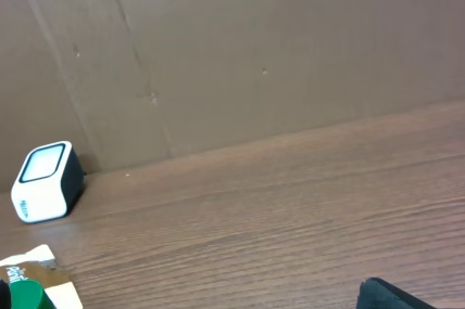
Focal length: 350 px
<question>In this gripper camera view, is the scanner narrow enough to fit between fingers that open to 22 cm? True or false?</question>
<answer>True.</answer>
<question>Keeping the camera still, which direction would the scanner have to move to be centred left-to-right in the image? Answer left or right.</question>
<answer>Right.</answer>
